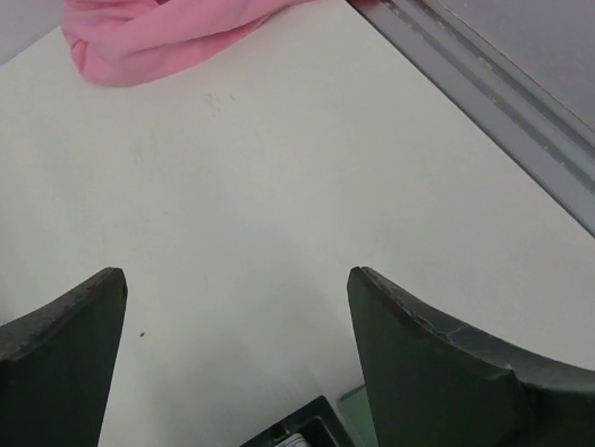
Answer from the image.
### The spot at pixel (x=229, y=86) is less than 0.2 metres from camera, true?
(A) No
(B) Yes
(A)

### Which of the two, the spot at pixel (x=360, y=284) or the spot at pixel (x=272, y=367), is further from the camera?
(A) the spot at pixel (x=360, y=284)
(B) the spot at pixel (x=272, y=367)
(B)

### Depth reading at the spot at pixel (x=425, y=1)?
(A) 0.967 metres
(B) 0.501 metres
(B)

